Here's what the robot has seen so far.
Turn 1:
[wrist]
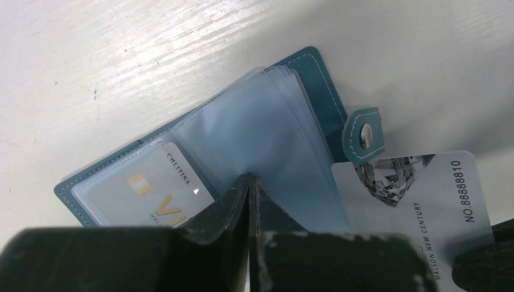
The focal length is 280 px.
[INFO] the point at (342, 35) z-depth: 0.131 metres
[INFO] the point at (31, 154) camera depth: 0.149 metres
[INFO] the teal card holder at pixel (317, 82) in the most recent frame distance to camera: 0.135 metres
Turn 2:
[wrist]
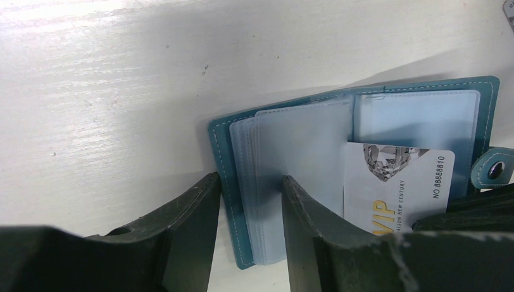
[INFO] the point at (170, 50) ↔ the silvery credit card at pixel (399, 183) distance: 0.135 metres
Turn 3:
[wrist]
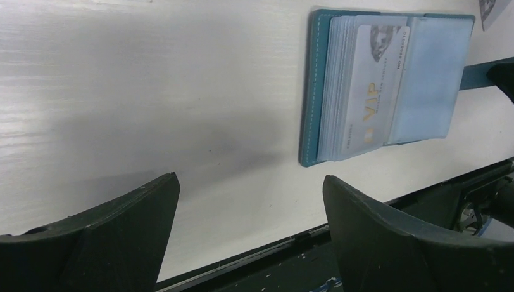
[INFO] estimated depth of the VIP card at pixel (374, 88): 0.187 metres
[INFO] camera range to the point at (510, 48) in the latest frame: 0.287 metres
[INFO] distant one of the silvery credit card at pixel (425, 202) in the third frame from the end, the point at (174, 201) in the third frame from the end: the point at (174, 201) in the third frame from the end
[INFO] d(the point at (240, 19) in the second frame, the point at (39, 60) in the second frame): 0.085 metres
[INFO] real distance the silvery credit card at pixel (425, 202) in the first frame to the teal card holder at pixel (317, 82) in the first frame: 0.071 metres
